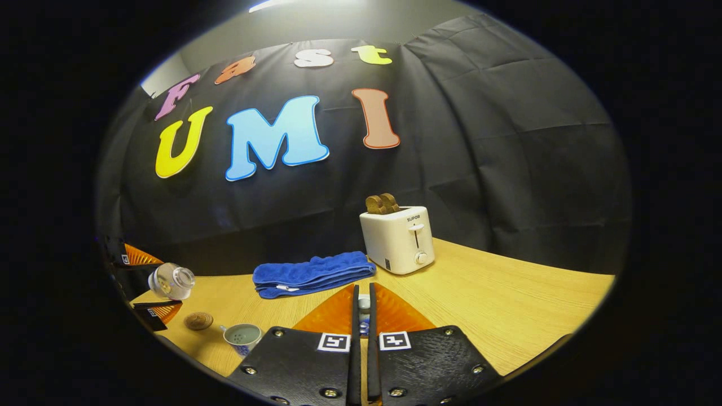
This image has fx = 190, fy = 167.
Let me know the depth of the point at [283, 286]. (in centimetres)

The depth is 39.0 centimetres.

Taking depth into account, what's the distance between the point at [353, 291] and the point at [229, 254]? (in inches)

24.4 inches

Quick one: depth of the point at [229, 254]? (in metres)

The depth is 0.506 metres.

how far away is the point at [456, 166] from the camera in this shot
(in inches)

23.6 inches or so.

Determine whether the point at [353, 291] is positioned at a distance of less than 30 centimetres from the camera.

yep

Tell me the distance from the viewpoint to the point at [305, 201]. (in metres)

Around 0.577 metres.

